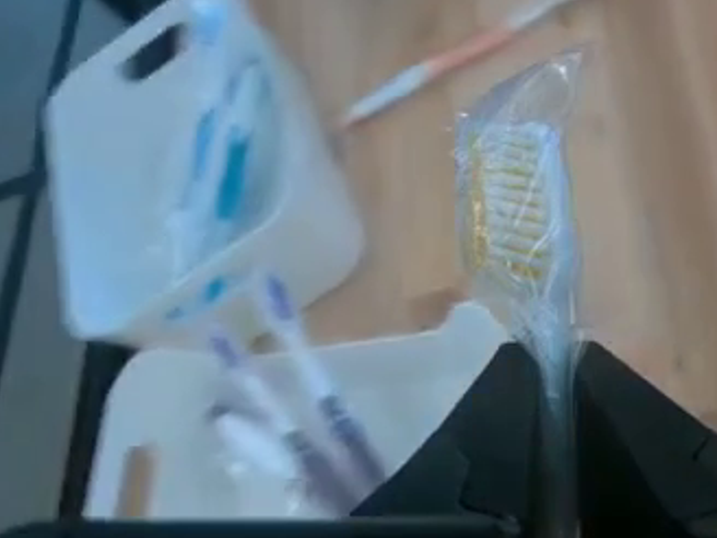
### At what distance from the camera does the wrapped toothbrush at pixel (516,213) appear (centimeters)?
11.1

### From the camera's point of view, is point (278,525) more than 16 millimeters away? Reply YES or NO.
YES.

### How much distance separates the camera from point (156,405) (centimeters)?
35.0

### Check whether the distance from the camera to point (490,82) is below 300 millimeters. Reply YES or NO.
NO.

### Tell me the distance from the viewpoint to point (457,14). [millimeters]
434

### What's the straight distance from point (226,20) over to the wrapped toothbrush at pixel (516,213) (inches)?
15.1

